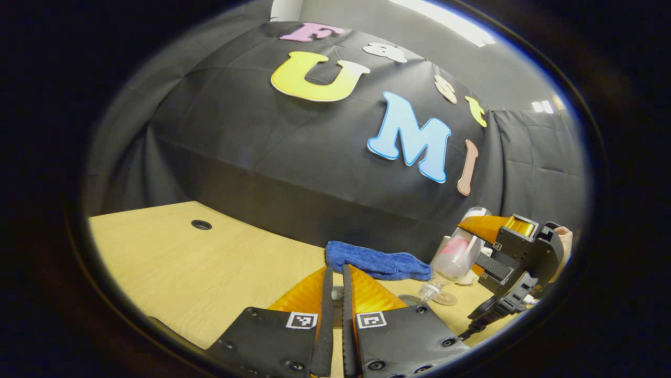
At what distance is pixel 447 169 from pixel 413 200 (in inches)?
10.07

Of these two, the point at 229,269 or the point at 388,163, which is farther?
the point at 388,163

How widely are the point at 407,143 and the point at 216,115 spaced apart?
717mm

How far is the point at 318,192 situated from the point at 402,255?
1.302 feet

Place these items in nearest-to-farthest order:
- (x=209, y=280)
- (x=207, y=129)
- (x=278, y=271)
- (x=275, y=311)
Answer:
(x=275, y=311)
(x=209, y=280)
(x=278, y=271)
(x=207, y=129)

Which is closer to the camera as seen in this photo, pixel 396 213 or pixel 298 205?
pixel 298 205

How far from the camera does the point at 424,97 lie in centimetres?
59.0

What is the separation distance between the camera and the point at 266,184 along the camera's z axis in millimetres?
477

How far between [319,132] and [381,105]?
28.6 cm

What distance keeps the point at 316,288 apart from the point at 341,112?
1.879 feet

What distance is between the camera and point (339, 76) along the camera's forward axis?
0.499 meters

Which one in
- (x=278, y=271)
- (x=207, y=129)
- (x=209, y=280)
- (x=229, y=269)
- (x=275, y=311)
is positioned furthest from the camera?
(x=207, y=129)

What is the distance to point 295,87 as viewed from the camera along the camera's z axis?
0.462 metres

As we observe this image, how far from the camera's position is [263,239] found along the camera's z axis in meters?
0.419

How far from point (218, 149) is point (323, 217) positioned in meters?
0.435

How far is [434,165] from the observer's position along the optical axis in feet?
1.922

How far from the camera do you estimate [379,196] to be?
1.792 ft

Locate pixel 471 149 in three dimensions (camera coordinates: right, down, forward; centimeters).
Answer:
(73.2, -27.7, 64.6)

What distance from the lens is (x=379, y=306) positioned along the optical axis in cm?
7.5

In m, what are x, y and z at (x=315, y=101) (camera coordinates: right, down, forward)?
(-0.069, -0.364, 0.488)

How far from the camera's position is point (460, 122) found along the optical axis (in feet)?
2.071

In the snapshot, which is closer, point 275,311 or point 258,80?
point 275,311

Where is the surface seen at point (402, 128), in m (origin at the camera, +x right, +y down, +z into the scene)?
(0.257, -0.287, 0.555)
